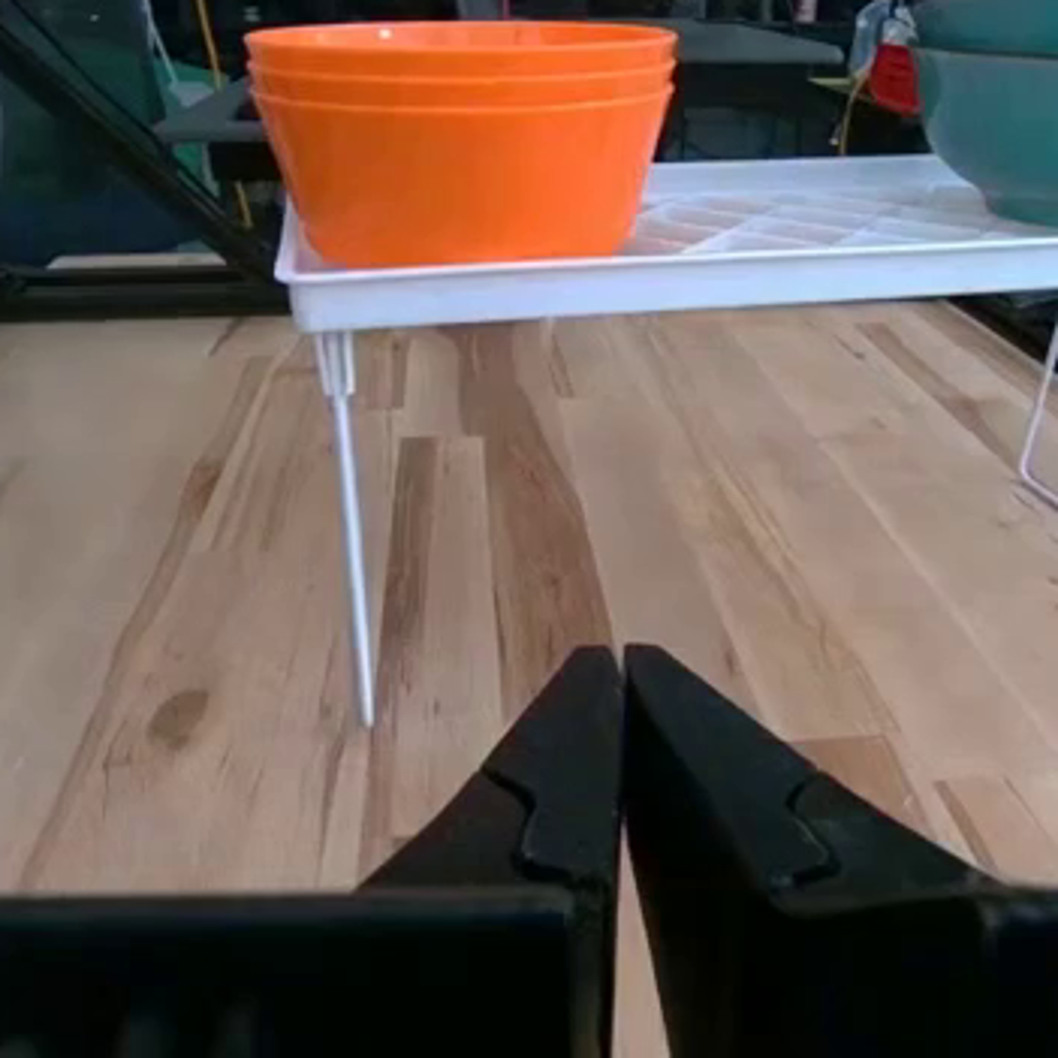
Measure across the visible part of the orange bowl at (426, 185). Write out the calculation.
Actual span ≈ 10.2 cm
Edges: (285, 179), (644, 176)
Span in the image = sqrt((644 - 285)^2 + (179 - 176)^2) = 359 px
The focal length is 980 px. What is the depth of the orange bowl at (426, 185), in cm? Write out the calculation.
Distance from the camera = focal length * actual span / span in the image = 980 * 10.2 / 359 = 27.8 cm
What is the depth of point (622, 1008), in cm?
23.9
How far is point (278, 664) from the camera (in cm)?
35.9
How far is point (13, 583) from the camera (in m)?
0.41
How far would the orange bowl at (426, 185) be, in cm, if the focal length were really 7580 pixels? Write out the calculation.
Distance from the camera = focal length * actual span / span in the image = 7580 * 10.2 / 359 = 215.4 cm
